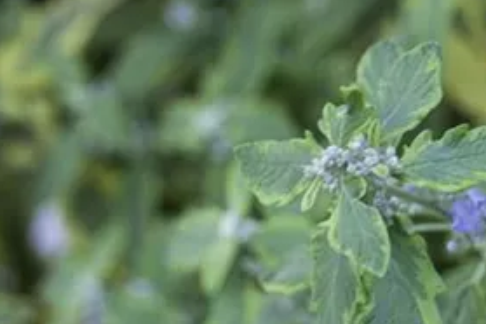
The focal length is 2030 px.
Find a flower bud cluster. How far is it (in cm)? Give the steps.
Position in the image: (352, 162)
Edges: (303, 168), (398, 159)
Span in pixels = √((398 − 303)² + (168 − 159)²) = 95 px
Physical span ≈ 1.9 cm
Distance = focal length × physical span ÷ span in pixels = 2030 × 1.9 ÷ 95 = 40.6 cm
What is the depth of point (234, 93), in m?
0.656
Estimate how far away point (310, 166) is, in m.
0.412
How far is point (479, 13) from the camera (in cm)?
64.6
